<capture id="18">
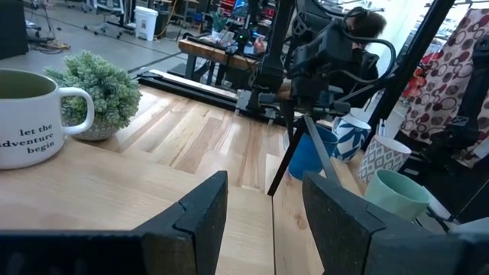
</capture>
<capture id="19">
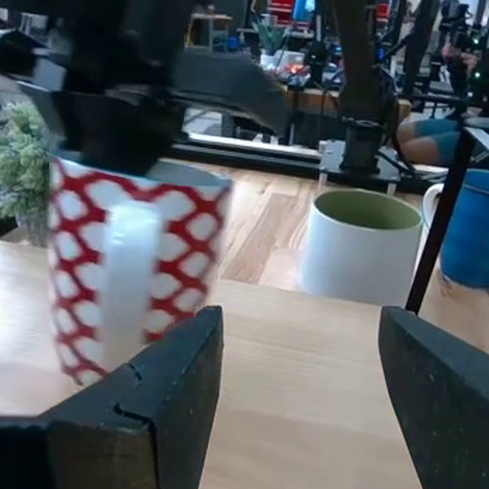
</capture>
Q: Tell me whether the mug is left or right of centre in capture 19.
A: left
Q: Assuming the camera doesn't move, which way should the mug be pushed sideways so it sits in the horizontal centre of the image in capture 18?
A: right
